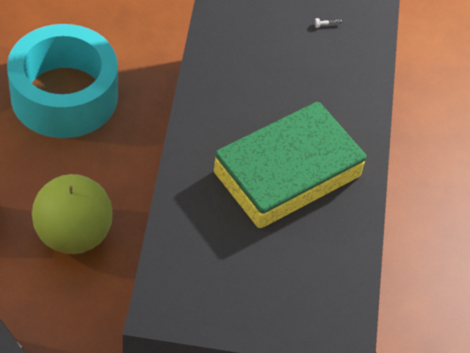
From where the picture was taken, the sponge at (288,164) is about 839 mm away.
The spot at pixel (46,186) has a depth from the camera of 1054 mm.
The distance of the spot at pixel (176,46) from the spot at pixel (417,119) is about 263 mm.
